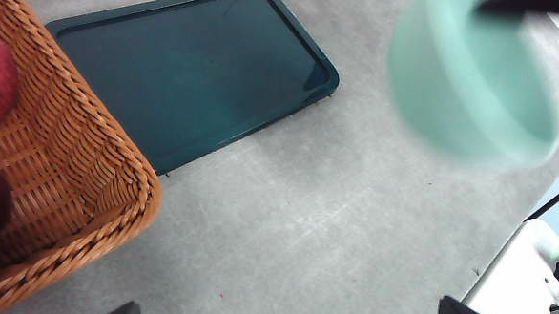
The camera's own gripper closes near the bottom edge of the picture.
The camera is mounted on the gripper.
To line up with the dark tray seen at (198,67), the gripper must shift left.
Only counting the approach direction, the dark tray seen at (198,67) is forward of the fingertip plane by thirty-four centimetres.
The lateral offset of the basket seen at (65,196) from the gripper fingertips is sixteen centimetres left.
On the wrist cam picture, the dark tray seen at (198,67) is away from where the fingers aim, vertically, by five centimetres up.
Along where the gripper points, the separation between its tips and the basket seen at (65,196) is nineteen centimetres.
